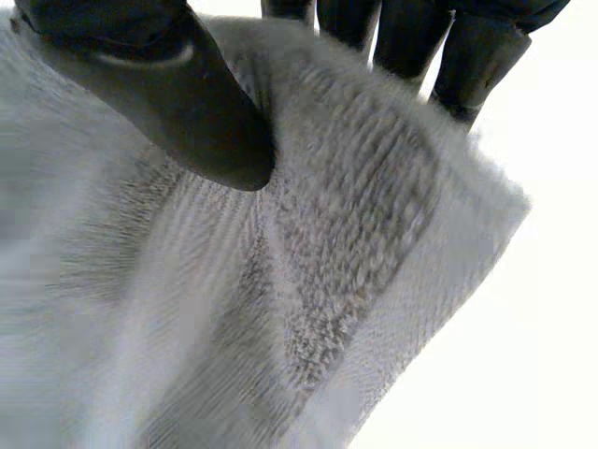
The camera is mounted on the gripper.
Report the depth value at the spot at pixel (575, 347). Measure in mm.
434 mm.
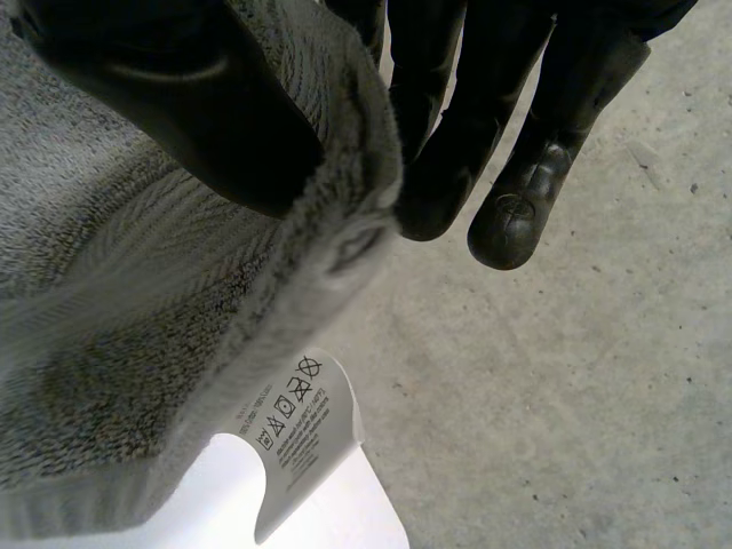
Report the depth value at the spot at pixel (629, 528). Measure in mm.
607 mm.
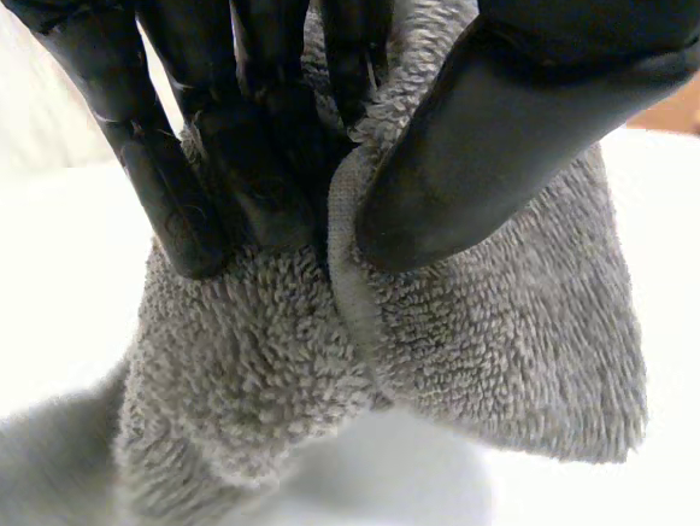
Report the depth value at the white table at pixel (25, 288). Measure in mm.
334 mm.
